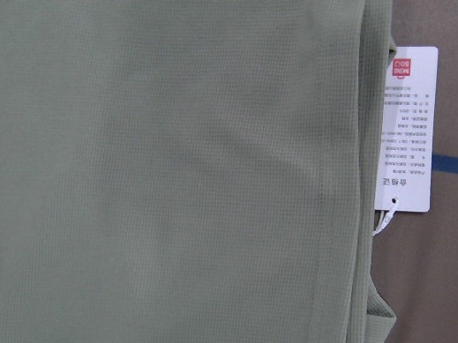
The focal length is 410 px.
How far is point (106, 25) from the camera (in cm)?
26.7
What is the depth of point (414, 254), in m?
0.249
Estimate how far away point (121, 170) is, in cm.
26.5
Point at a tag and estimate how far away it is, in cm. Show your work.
Pixel: (406, 150)
Opposite edges: (402, 211), (410, 47)
Apparent span = √((410 − 402)² + (211 − 47)²) = 164 px
True span ≈ 10.0 cm
Depth = focal length × true span / apparent span = 410 × 10.0 / 164 = 25.0 cm
